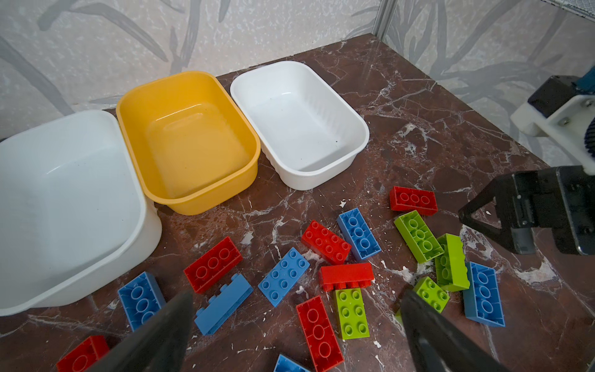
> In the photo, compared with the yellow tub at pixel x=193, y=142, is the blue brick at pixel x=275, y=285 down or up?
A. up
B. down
B.
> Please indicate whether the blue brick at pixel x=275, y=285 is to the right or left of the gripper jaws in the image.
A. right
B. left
B.
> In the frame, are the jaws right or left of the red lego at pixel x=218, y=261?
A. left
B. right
B.
